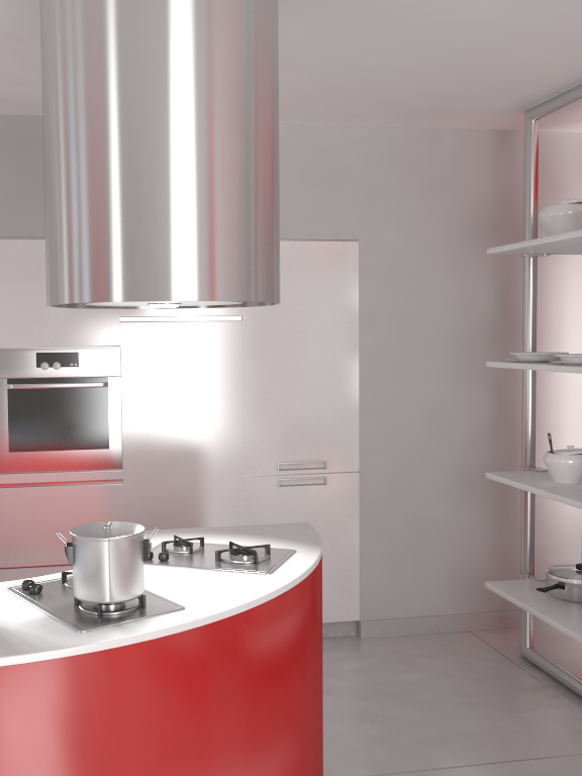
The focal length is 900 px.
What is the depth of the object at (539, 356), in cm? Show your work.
Endpoints: (512, 353), (567, 353)
Real span ≈ 24.1 cm
Apparent span = 567 − 512 = 55 px
Depth = focal length × real span ÷ apparent span = 900 × 24.1 ÷ 55 = 394.4 cm
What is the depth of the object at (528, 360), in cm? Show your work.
Endpoints: (509, 360), (556, 360)
Real span ≈ 20.7 cm
Apparent span = 556 − 509 = 47 px
Depth = focal length × real span ÷ apparent span = 900 × 20.7 ÷ 47 = 396.4 cm
